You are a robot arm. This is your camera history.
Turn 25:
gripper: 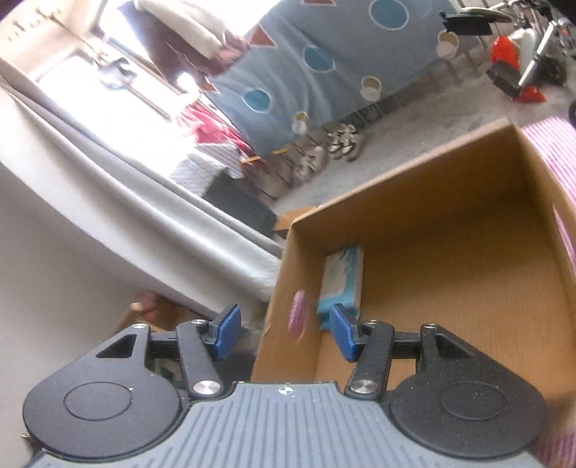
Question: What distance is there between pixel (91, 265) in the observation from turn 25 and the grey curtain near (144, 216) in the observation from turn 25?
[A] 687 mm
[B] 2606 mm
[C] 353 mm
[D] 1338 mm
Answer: A

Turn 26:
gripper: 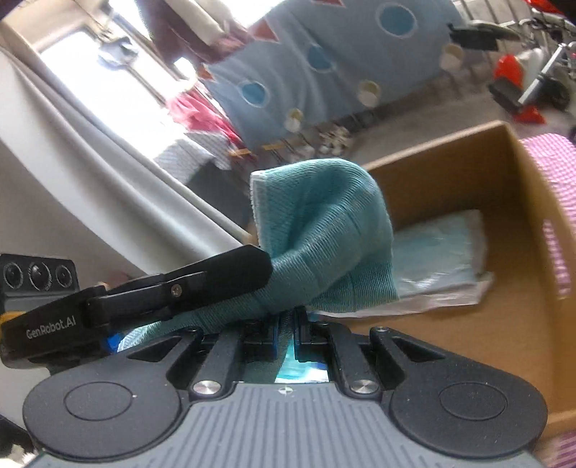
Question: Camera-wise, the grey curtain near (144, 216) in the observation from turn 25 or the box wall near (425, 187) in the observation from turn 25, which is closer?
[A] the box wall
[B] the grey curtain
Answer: A

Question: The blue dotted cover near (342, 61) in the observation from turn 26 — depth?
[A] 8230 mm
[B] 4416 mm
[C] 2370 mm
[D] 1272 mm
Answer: D

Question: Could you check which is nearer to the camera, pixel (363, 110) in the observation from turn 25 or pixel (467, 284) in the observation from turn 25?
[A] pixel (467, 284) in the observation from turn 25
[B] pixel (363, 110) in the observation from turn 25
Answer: A

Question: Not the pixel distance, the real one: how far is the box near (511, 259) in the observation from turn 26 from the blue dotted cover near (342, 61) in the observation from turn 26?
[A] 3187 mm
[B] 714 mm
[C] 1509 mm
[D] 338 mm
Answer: C

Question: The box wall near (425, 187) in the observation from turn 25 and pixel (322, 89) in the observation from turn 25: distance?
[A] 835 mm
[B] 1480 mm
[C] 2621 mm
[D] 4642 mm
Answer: B

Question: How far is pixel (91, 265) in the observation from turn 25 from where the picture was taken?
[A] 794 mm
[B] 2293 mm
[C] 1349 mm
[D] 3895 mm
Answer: C

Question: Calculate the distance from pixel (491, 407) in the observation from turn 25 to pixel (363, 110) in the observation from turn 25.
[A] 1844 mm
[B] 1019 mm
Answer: A

